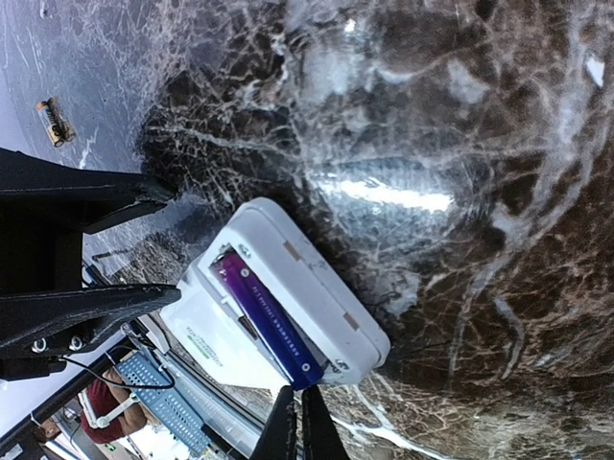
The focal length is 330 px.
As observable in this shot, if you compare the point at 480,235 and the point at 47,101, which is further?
the point at 47,101

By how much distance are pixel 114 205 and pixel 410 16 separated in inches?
4.77

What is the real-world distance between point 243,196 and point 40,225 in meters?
0.106

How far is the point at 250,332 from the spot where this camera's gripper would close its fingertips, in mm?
26

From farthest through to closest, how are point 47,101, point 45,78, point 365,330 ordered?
point 47,101 → point 45,78 → point 365,330

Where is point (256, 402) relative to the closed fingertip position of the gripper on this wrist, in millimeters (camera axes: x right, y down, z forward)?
(-31, 75, 125)

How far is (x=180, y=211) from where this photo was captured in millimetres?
120

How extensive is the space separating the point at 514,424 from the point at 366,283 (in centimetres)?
6.0

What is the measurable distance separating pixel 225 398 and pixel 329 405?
0.653ft

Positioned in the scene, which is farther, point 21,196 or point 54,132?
point 54,132

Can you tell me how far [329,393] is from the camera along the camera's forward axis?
0.411ft

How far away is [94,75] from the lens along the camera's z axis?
0.114 metres

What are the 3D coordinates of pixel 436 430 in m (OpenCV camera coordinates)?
(0.047, 0.068, 0.091)

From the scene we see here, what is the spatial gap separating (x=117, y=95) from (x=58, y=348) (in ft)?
0.352

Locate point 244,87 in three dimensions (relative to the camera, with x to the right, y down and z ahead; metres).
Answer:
(-0.012, -0.031, 0.067)

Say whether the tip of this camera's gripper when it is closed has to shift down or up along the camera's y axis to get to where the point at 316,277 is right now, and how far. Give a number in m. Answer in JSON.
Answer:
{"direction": "up", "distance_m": 0.041}

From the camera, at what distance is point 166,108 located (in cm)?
9.0

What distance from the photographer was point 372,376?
0.315 ft

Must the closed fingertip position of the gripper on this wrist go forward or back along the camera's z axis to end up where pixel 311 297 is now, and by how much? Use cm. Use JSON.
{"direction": "back", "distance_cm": 2.0}

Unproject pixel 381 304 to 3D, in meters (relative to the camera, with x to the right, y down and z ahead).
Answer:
(0.020, 0.018, 0.076)

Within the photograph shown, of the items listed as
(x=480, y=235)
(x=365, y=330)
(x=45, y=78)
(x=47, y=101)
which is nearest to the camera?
(x=480, y=235)

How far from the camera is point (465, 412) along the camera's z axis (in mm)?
76

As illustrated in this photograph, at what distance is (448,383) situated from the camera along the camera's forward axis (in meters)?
0.075

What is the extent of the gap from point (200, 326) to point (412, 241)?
9.1 centimetres

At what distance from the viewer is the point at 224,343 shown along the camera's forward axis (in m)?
0.113

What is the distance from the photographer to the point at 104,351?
69.2 cm

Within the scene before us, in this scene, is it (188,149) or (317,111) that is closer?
(317,111)
